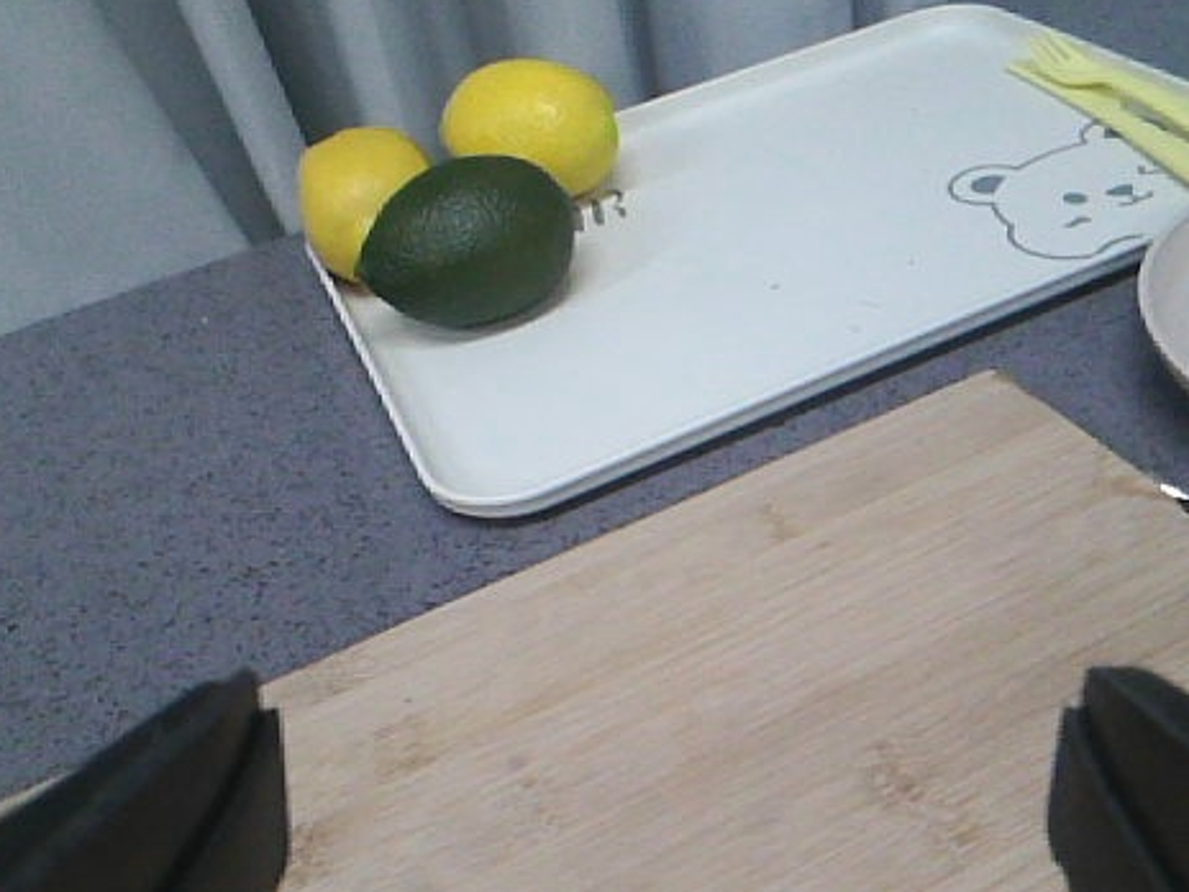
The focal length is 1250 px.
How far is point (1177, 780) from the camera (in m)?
0.090
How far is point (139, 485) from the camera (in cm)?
46.6
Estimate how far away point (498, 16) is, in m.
0.642
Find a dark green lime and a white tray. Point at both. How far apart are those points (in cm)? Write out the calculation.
Dark green lime: at (465, 249), depth ≈ 46.9 cm
White tray: at (857, 198), depth ≈ 54.2 cm
Gap across the image ≈ 16.1 cm
Depth gap = 54.2 − 46.9 = 7.3 cm
Straight-line distance = √(gap across the image² + depth gap²) = √(16.1² + 7.3²) = 17.7 cm
